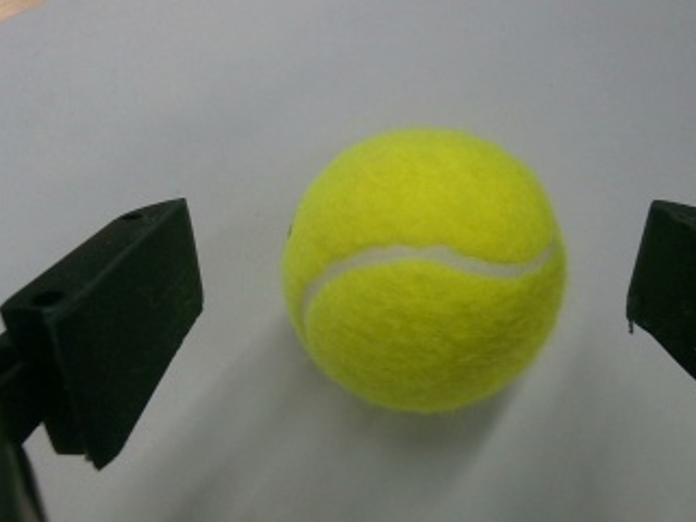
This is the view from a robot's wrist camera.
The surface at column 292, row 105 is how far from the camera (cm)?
17.9
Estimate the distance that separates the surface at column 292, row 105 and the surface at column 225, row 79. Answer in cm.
2.8
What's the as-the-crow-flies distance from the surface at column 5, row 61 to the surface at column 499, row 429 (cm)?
21.1
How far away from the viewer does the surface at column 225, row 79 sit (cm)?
18.3
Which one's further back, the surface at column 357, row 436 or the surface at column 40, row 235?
surface at column 40, row 235
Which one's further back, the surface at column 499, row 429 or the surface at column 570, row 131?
surface at column 570, row 131
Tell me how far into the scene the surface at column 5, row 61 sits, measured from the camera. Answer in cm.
18.0
